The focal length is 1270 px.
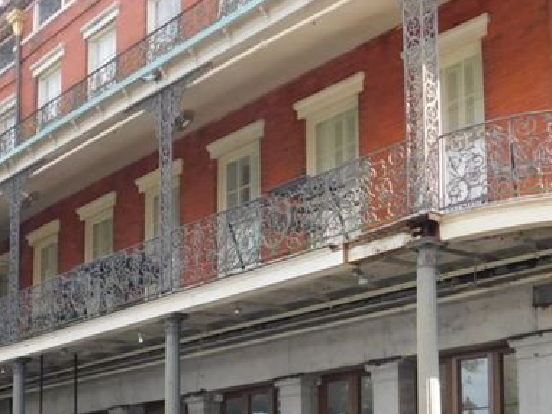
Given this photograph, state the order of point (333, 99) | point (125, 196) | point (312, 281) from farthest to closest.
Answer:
point (125, 196) > point (333, 99) > point (312, 281)

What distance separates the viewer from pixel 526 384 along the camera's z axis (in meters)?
13.7

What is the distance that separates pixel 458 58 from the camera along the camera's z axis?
1480 centimetres

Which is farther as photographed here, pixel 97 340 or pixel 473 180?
pixel 97 340

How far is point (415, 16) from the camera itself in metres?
12.5

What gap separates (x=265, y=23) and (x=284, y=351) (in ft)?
15.4

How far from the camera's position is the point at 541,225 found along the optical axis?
458 inches

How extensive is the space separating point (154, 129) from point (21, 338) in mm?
3724

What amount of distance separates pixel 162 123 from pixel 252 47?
168cm

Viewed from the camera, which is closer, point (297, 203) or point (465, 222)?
point (465, 222)

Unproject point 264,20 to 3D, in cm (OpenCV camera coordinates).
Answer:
(-14, -216, 1468)

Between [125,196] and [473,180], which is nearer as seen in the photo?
[473,180]

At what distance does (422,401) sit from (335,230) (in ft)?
8.61

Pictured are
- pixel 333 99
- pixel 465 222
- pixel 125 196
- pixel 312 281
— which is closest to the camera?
pixel 465 222

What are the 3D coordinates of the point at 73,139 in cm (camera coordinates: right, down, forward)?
(-295, -98, 1827)

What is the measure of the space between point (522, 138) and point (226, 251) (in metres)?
4.49

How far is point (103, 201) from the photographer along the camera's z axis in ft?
71.2

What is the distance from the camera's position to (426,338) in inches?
461

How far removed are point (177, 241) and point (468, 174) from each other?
15.7ft

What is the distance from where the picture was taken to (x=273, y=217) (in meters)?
14.6

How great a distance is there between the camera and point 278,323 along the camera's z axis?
17073 millimetres

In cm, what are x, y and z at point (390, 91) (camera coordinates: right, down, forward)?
(141, -142, 1567)

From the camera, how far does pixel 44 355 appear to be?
1943cm
